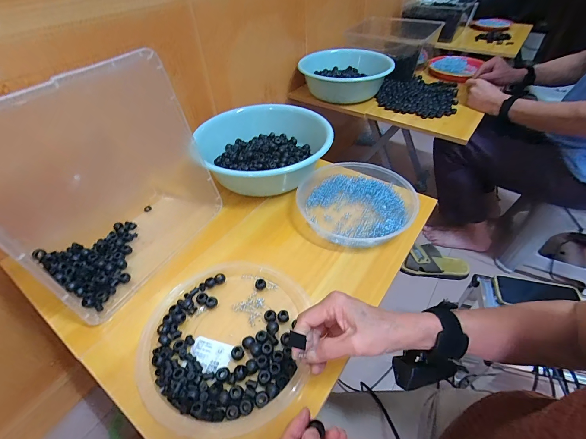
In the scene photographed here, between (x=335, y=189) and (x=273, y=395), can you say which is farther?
(x=335, y=189)

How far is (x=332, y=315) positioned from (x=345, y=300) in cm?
2.0

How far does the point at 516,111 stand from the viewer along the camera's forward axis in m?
0.783

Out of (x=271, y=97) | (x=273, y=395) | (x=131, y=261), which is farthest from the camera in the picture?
(x=271, y=97)

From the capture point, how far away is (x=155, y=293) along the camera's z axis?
0.487m

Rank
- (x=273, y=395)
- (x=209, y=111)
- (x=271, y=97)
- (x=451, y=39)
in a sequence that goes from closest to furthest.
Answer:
(x=273, y=395), (x=209, y=111), (x=271, y=97), (x=451, y=39)

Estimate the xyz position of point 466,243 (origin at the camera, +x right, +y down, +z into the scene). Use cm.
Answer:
(65.7, 9.3, 110.9)

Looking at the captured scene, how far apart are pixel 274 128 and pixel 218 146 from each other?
147mm

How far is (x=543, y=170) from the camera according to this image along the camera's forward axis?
2.727 ft

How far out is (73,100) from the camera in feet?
1.602

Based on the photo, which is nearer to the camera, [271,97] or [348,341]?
[348,341]

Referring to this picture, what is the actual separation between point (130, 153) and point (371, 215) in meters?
0.481

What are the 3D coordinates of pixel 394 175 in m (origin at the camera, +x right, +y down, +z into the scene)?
(0.211, -0.090, 0.608)

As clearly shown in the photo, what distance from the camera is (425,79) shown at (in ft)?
3.409

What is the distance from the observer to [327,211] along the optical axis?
59.4 centimetres

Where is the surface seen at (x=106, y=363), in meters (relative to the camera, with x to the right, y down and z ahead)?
(-0.250, 0.194, 0.397)

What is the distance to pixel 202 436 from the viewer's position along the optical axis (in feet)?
1.041

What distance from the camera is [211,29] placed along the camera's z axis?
843 millimetres

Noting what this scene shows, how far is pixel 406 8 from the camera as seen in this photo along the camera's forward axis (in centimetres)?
146.6

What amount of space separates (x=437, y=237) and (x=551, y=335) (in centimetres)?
88.6

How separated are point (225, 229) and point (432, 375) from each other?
0.419m

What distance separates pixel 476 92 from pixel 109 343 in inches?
41.54
